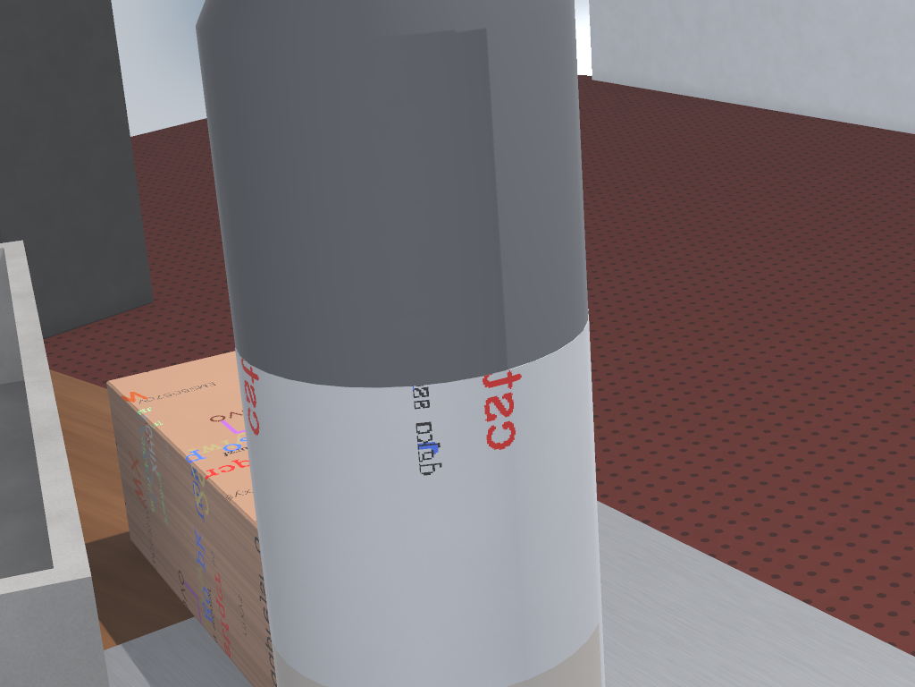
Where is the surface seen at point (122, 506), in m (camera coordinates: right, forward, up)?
(-0.144, 0.677, -0.070)

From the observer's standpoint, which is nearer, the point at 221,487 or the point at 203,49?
the point at 203,49

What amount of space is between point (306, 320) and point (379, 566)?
0.06 m

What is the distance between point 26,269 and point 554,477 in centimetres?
45.4

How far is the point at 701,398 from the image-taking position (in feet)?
9.35

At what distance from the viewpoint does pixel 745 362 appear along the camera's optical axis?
3006 millimetres

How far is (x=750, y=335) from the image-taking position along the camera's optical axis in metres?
3.15

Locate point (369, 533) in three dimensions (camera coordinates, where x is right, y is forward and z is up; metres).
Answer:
(-0.020, 0.365, -0.044)

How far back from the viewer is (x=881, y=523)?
233.9 centimetres

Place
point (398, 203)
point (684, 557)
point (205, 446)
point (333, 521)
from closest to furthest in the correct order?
point (398, 203), point (333, 521), point (205, 446), point (684, 557)

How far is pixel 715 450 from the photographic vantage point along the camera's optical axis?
2.63 meters

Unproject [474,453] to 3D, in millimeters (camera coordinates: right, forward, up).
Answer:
(4, 359, -25)

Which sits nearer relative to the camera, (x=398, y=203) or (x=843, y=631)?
(x=398, y=203)

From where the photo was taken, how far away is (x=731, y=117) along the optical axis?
5.10m

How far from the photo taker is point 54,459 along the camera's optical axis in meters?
0.53

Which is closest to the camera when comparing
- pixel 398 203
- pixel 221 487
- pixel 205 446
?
pixel 398 203

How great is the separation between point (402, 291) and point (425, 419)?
0.101 feet

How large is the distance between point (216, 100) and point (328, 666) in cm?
13.9

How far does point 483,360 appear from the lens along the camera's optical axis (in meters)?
0.35

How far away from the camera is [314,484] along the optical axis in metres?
0.37

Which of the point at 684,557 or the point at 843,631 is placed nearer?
the point at 843,631

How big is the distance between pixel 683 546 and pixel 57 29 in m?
2.97

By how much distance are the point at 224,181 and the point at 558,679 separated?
147 millimetres
